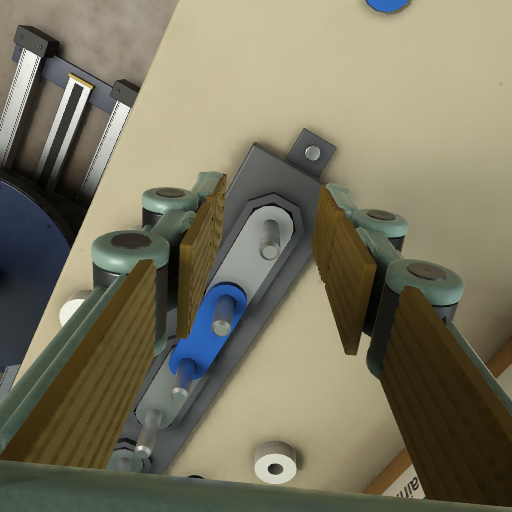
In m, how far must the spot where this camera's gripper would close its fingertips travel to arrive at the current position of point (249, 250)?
0.101

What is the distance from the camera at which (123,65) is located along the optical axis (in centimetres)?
106.4

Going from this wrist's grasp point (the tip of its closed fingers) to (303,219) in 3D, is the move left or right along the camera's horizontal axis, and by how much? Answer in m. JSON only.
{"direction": "right", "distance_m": 0.024}

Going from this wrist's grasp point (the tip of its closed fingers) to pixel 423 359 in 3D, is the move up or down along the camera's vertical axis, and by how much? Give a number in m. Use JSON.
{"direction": "down", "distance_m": 0.036}

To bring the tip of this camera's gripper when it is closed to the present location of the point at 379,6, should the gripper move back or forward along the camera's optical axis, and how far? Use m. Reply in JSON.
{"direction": "forward", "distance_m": 0.051}

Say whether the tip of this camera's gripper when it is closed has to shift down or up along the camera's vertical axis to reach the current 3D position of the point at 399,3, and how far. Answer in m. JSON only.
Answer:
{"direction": "up", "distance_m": 0.126}

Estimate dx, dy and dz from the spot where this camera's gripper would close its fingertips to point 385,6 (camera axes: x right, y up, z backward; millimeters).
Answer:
(64, 124, -51)

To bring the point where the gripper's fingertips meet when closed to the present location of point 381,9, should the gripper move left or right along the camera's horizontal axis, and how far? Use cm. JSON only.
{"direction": "right", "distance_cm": 6.2}

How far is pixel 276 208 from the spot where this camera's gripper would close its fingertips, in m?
0.090

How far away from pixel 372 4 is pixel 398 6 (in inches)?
0.56

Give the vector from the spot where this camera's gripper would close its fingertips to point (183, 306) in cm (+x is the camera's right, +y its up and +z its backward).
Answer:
(-2.8, -2.7, 6.1)

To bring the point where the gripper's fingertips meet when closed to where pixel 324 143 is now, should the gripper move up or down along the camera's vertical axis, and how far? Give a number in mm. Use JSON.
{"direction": "up", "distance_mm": 57}

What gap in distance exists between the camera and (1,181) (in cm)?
91.7

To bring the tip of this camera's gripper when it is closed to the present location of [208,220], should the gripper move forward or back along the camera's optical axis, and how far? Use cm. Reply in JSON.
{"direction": "back", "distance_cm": 4.1}

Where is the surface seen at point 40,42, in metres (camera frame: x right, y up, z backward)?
(-0.466, 0.462, -0.992)

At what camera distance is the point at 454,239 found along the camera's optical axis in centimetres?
31.0

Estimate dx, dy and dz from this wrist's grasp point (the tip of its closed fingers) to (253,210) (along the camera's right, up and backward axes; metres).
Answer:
(-0.008, 0.017, -0.094)

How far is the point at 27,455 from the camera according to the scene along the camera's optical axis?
60mm
